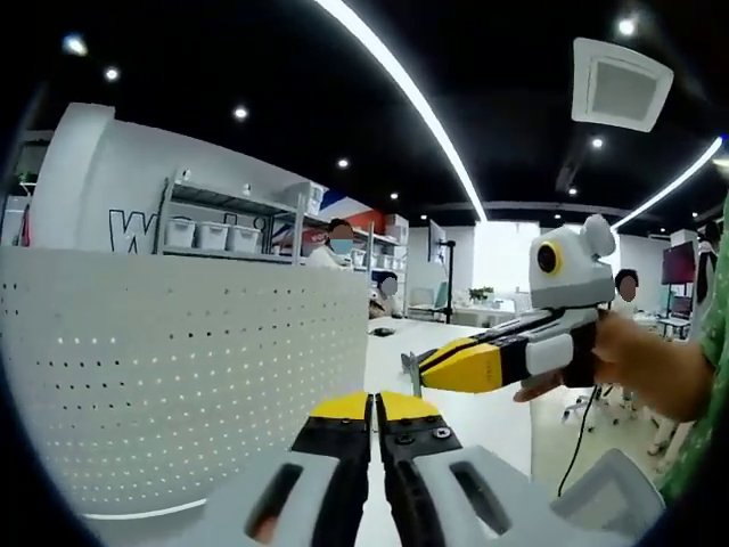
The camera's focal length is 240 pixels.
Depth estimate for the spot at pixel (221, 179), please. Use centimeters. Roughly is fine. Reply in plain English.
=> The spot at pixel (221, 179) is at a depth of 225 cm.
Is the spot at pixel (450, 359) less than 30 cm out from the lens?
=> Yes.
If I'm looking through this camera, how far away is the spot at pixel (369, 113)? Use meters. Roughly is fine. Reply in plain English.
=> Seen from the camera, the spot at pixel (369, 113) lies at a depth of 2.29 m.
